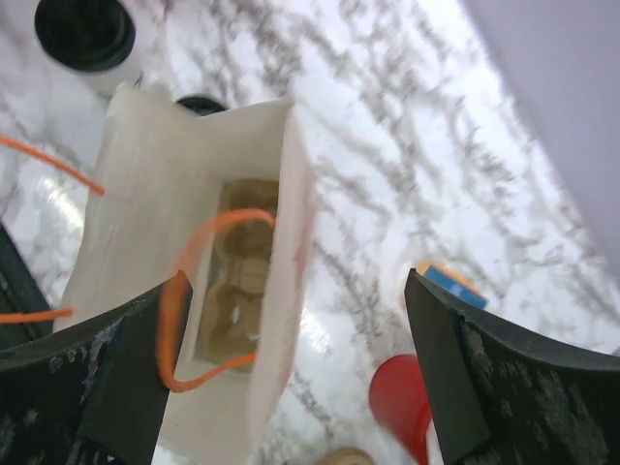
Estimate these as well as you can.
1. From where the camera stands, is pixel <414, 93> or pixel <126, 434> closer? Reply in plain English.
Comparing how far pixel <414, 93> and pixel <126, 434> are from the camera, the nearer is pixel <126, 434>.
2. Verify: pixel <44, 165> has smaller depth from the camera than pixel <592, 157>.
Yes
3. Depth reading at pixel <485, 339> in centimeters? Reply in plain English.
Pixel <485, 339> is at a depth of 8.3 cm.
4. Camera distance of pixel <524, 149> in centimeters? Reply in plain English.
The depth of pixel <524, 149> is 59.2 cm.
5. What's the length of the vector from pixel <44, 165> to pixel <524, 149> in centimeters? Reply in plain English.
Pixel <44, 165> and pixel <524, 149> sit about 67.3 cm from each other.
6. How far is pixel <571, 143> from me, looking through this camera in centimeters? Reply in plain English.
Pixel <571, 143> appears at a camera distance of 55.8 cm.
